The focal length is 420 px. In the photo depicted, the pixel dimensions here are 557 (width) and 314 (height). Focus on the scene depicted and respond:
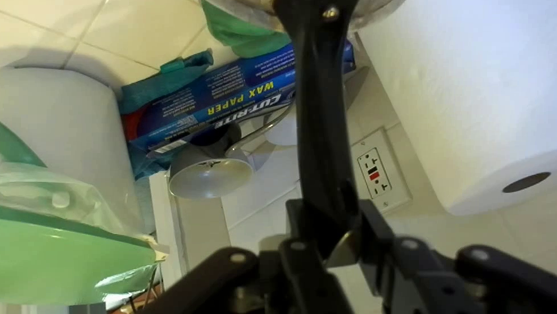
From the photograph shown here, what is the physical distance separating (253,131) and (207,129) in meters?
0.066

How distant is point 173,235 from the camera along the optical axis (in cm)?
91.6

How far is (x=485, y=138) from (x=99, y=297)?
1.573 feet

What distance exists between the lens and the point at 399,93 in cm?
45.4

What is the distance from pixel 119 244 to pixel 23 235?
84 millimetres

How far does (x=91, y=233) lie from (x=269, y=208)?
0.395m

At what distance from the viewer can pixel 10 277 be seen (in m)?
0.417

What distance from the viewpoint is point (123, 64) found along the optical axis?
20.57 inches

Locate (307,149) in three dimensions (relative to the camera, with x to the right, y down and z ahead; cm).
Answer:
(1.0, -0.2, 15.1)

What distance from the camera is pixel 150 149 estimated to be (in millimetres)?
578

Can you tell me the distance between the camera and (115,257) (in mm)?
422

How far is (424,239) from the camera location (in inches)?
21.35

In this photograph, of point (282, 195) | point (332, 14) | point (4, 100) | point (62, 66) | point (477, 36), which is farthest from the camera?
point (282, 195)

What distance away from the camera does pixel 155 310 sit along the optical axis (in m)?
0.095

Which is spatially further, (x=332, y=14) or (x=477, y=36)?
(x=477, y=36)

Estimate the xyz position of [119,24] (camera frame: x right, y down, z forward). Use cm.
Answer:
(-17.9, -14.9, 47.0)

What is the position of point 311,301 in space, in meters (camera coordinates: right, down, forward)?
(0.007, 0.033, 0.093)

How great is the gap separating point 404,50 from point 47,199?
1.237ft

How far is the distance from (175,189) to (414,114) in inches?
16.93

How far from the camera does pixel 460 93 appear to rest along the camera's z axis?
38.5 centimetres

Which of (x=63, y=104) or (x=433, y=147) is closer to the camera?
(x=433, y=147)

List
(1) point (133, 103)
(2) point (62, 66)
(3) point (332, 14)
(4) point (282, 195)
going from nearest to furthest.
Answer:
(3) point (332, 14)
(2) point (62, 66)
(1) point (133, 103)
(4) point (282, 195)

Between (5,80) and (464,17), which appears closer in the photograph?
(464,17)
